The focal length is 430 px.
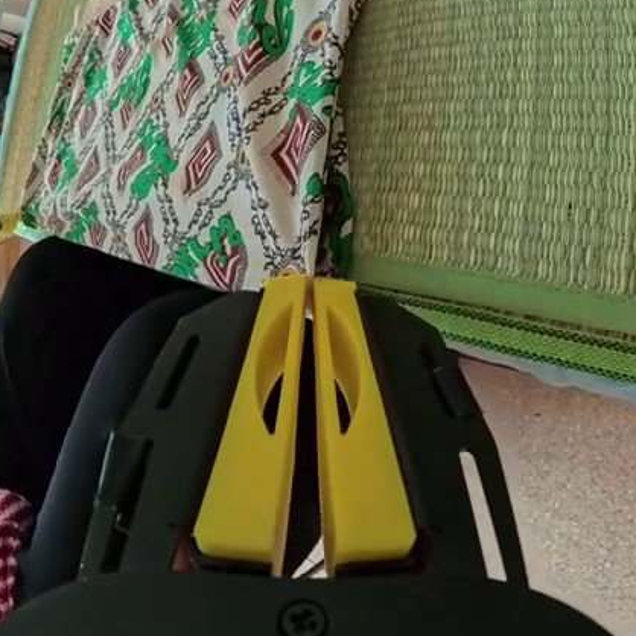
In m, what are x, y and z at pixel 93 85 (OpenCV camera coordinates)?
(-0.324, -0.331, 0.516)

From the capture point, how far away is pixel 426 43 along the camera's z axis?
220mm

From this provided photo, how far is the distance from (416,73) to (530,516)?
2.946 ft

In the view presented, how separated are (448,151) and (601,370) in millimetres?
136

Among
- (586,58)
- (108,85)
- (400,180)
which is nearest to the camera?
(586,58)

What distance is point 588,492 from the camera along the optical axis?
72.9cm

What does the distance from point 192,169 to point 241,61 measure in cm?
9.9

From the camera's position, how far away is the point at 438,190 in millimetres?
221

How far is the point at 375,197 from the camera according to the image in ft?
0.807

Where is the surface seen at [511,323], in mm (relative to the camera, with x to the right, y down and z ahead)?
(94, 3, 196)

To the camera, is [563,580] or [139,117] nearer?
[139,117]

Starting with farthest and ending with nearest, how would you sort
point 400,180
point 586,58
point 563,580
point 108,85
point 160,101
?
point 563,580, point 108,85, point 160,101, point 400,180, point 586,58

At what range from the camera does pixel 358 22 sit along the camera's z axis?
0.818ft

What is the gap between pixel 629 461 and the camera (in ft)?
2.234

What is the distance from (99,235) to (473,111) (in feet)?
1.392

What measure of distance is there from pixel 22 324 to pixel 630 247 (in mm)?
606

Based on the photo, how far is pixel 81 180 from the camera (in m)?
0.499

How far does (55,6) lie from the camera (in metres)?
0.732

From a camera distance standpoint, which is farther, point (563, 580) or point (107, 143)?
point (563, 580)

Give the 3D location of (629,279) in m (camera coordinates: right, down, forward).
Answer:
(0.139, -0.016, 0.164)

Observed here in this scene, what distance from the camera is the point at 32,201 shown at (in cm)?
60.4

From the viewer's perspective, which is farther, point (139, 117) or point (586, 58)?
point (139, 117)

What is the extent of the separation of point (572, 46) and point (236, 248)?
24.4 cm
